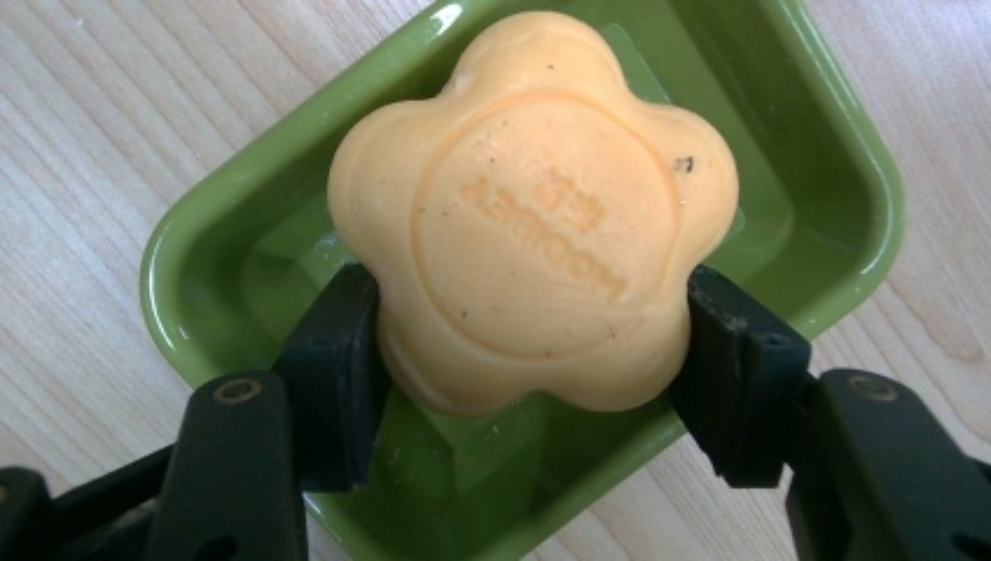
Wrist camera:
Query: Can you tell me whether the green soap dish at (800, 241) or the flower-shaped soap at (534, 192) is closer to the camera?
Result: The flower-shaped soap.
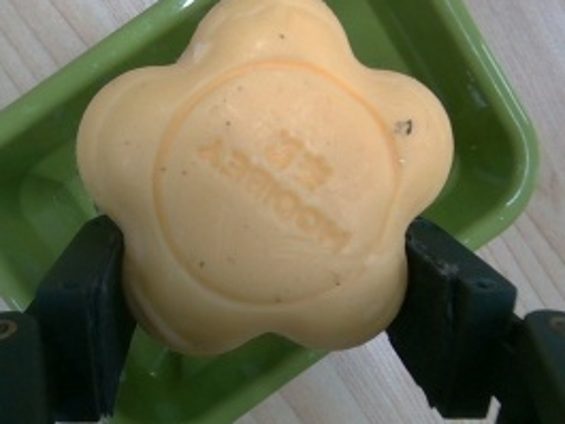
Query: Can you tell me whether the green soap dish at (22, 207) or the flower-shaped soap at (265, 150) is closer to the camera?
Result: The flower-shaped soap.
